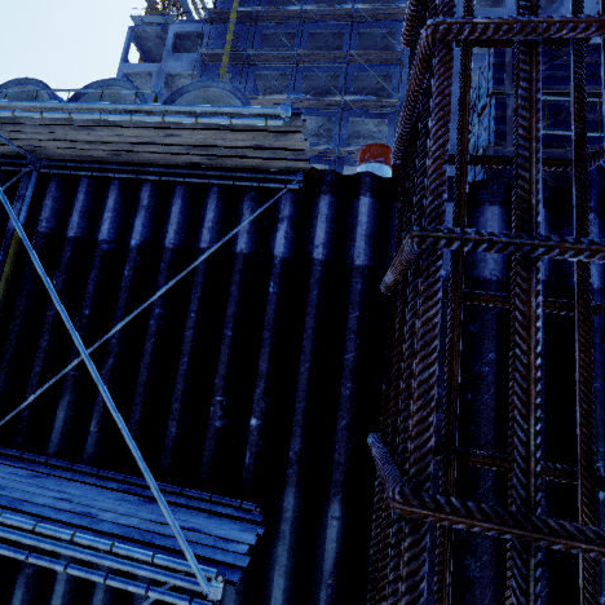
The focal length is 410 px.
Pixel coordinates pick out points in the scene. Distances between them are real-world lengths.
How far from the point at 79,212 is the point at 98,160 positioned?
33.3 inches

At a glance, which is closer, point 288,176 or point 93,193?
point 288,176

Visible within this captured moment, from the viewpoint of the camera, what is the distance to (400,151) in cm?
117

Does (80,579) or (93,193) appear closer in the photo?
(80,579)

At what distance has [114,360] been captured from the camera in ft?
17.2

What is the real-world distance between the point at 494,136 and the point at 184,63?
114 feet

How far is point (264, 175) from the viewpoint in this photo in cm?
525

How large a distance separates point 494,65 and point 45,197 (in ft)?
23.4

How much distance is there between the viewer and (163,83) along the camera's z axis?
3281cm

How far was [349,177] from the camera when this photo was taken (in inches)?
214

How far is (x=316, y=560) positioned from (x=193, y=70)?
3458 cm

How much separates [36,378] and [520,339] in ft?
19.9

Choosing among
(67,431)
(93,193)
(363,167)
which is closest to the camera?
(67,431)

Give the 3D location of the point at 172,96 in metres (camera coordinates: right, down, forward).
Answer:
(-2.13, -3.39, 6.28)

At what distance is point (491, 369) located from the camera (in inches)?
192

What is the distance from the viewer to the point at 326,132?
112 ft

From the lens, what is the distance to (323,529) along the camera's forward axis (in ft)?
15.8

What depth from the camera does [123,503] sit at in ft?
14.1

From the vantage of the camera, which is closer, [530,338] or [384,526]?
[530,338]

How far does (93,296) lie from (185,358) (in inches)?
62.2

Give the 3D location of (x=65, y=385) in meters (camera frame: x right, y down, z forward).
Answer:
(-3.09, 1.06, 5.23)

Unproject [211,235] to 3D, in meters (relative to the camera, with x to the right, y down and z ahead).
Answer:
(-1.23, -0.91, 5.36)

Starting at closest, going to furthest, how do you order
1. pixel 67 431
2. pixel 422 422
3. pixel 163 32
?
pixel 422 422
pixel 67 431
pixel 163 32
